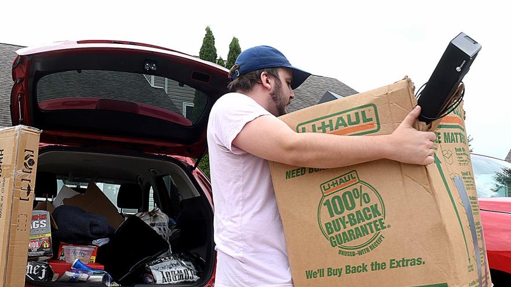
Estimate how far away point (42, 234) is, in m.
3.654
